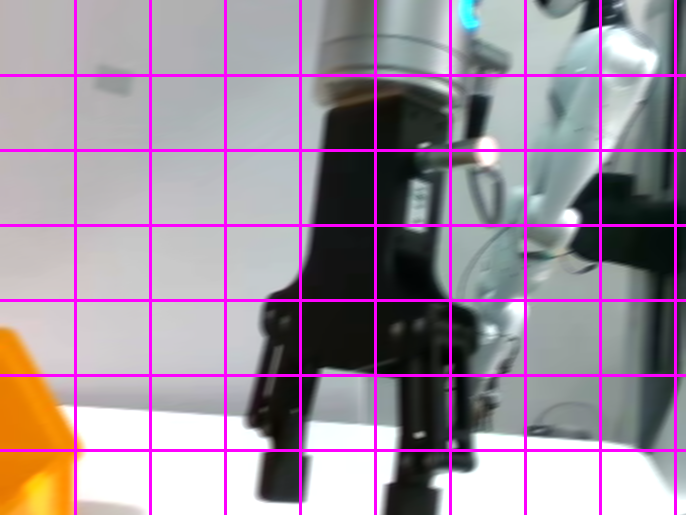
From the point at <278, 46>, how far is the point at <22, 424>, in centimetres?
39.2 cm

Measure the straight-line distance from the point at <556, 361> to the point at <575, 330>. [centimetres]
9.1 cm

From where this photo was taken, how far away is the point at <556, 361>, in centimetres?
243.2 cm

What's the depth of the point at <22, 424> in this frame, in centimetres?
45.9 cm

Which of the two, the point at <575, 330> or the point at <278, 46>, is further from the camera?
The point at <575, 330>

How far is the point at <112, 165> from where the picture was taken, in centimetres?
75.9 cm

